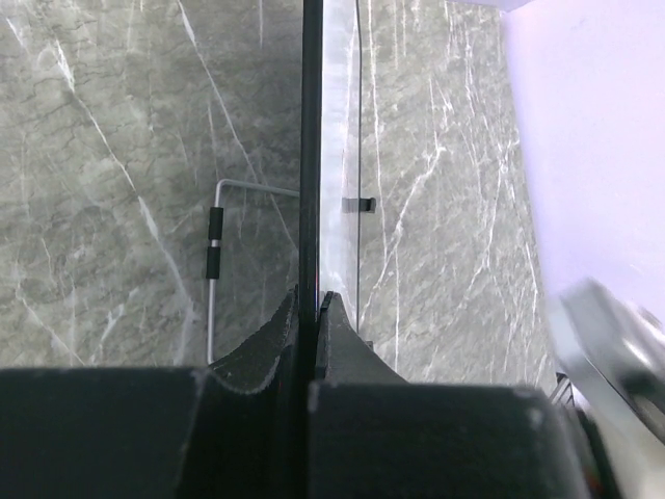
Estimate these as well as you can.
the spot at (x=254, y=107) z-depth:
35.8 centimeters
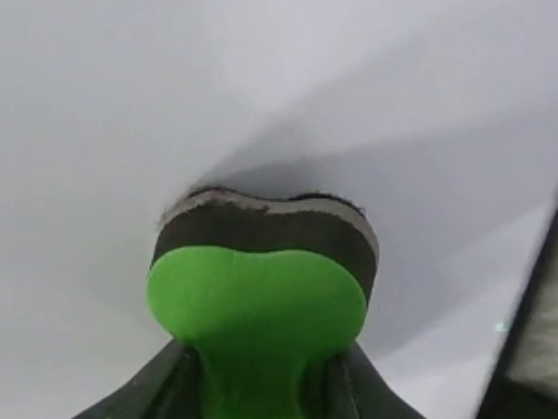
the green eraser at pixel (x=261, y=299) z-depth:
11.7 centimeters
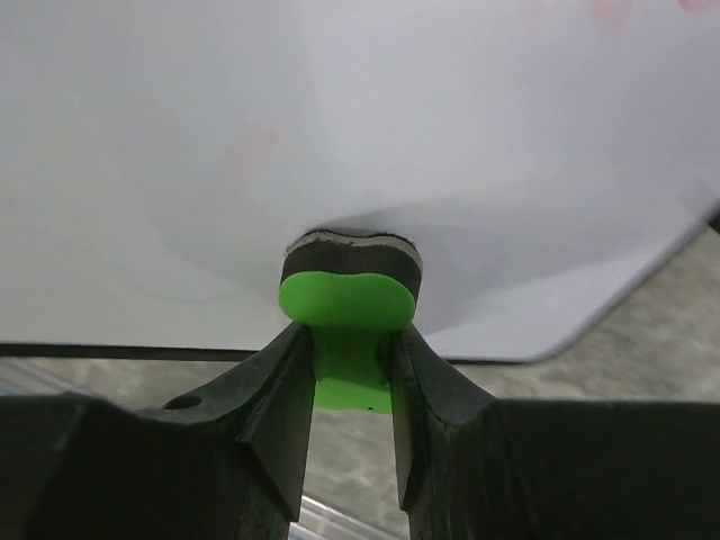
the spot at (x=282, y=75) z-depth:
10.8 centimeters
